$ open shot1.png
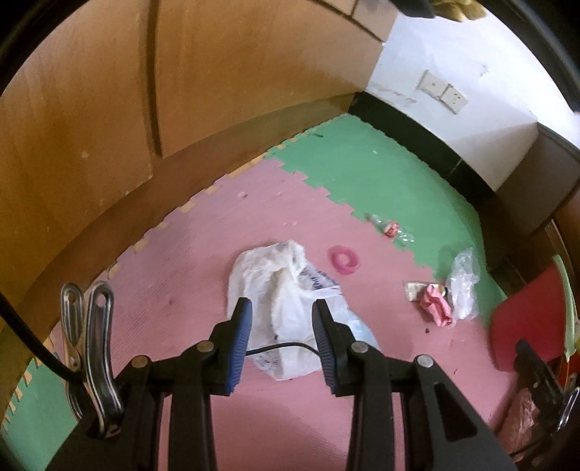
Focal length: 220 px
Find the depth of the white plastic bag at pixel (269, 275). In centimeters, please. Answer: Somewhere near 25.2 centimeters.
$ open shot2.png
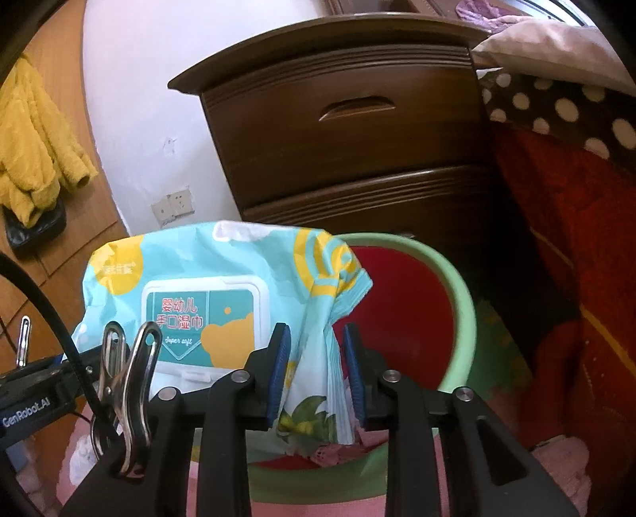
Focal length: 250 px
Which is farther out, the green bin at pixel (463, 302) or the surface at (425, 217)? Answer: The surface at (425, 217) is further away.
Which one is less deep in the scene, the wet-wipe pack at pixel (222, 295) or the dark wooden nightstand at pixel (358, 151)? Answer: The wet-wipe pack is closer to the camera.
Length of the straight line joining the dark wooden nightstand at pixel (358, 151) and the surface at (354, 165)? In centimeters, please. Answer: 1.9 centimeters or so.
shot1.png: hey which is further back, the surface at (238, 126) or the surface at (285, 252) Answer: My answer is the surface at (238, 126).
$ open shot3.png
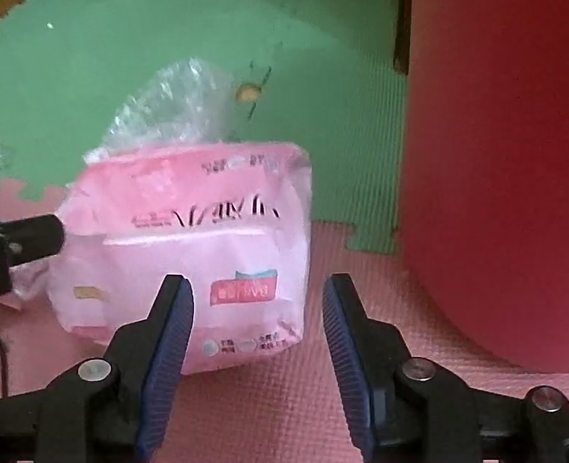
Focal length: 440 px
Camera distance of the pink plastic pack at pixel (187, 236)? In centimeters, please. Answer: Close to 20.8 centimeters.
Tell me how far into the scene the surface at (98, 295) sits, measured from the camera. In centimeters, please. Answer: Looks like 21.3 centimeters.
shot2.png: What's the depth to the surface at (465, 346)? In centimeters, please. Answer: 11.3 centimeters, roughly.
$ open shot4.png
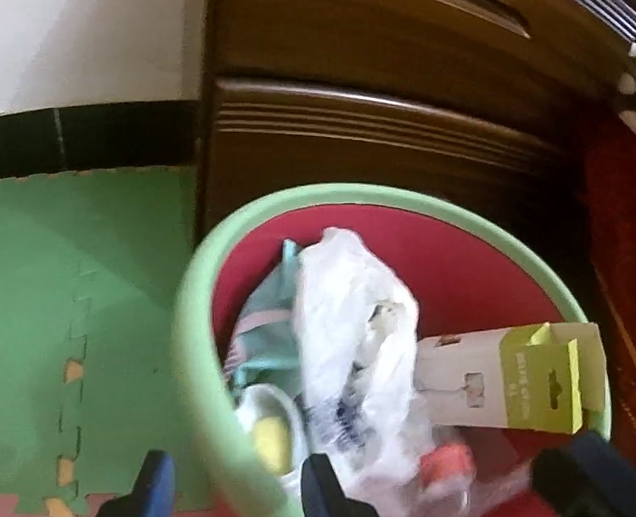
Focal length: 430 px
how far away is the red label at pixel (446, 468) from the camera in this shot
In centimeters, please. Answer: The red label at pixel (446, 468) sits about 21.4 centimeters away.
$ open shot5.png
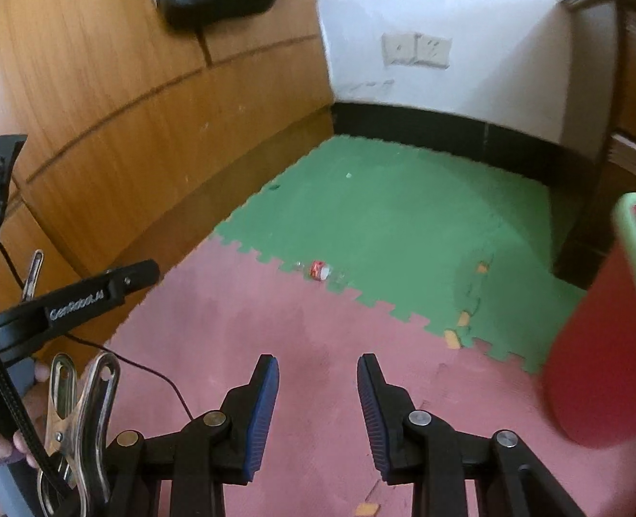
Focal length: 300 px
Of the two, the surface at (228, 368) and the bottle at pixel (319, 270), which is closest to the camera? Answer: That's the surface at (228, 368).
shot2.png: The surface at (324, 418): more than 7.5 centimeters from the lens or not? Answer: Yes.
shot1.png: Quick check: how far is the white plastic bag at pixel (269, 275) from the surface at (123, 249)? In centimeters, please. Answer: Just about 22.1 centimeters.
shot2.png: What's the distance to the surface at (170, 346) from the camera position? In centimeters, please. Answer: Depth: 11.9 centimeters.
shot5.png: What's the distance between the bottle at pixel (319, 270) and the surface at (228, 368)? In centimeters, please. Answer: It comes to 21.1 centimeters.
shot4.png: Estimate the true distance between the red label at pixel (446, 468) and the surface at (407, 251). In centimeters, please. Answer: Somewhere around 15.3 centimeters.
